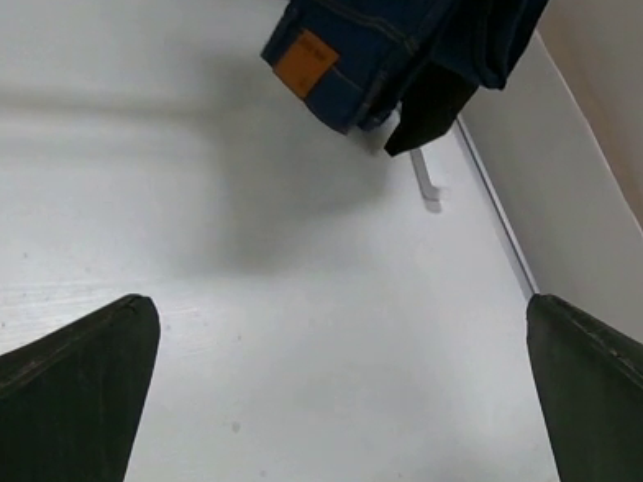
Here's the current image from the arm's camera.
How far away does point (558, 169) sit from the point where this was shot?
914 mm
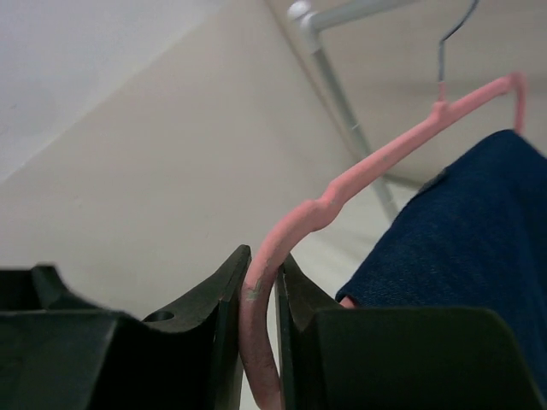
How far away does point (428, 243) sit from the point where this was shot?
177 mm
